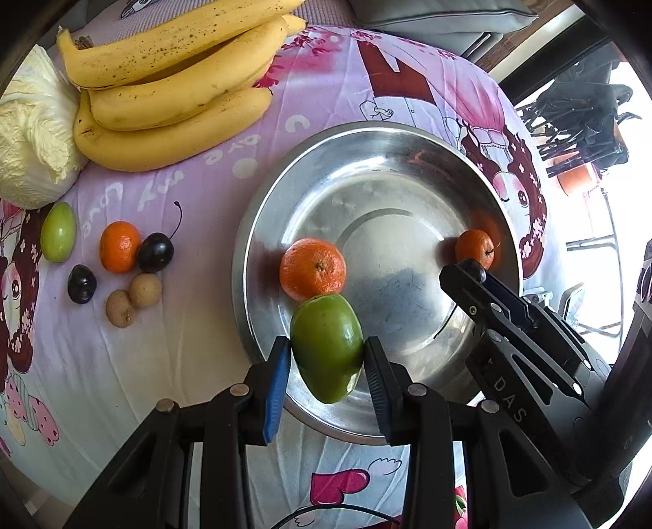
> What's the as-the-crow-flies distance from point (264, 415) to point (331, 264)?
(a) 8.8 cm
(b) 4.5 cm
a
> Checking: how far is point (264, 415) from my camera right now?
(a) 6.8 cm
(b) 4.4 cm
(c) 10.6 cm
a
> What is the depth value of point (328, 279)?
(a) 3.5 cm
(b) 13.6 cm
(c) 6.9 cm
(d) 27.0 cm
b
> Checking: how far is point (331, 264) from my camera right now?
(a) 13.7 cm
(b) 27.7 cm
a
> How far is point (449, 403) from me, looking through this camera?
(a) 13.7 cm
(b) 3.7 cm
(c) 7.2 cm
c
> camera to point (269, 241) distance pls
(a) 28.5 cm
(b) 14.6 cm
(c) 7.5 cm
b
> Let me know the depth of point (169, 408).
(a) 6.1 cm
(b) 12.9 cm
a
